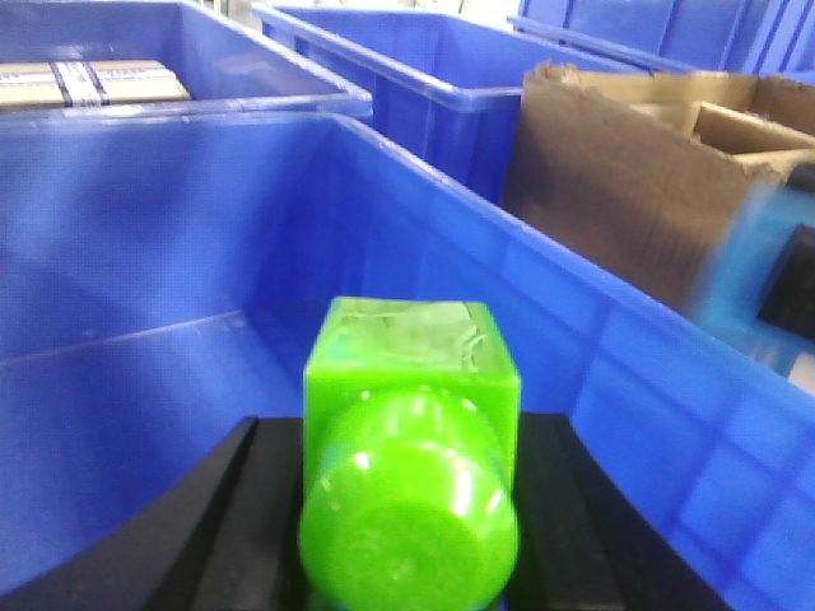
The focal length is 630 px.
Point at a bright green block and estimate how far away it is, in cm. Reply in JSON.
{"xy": [409, 527], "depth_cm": 7.7}
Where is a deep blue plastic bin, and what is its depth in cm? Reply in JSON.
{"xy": [231, 69], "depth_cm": 67.5}
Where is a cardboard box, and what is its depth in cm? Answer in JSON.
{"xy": [32, 85], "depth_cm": 67.4}
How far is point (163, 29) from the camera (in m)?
0.813
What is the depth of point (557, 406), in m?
0.323
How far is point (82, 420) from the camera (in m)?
0.384
